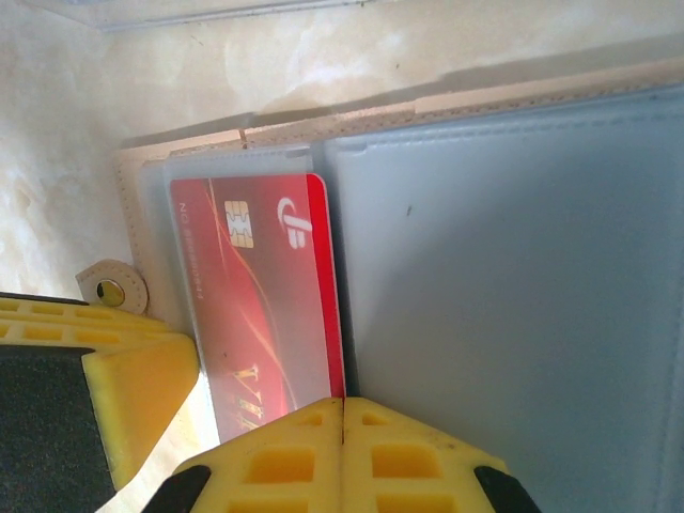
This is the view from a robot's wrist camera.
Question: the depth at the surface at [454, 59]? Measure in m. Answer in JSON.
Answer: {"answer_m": 0.07}

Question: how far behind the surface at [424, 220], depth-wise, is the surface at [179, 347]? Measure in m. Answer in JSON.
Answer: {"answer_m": 0.05}

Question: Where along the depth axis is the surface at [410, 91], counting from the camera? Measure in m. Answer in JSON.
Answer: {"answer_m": 0.08}

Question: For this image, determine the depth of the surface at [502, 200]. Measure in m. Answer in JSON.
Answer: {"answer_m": 0.07}

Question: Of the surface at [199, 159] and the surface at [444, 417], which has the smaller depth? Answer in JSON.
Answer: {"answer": "surface at [444, 417]"}

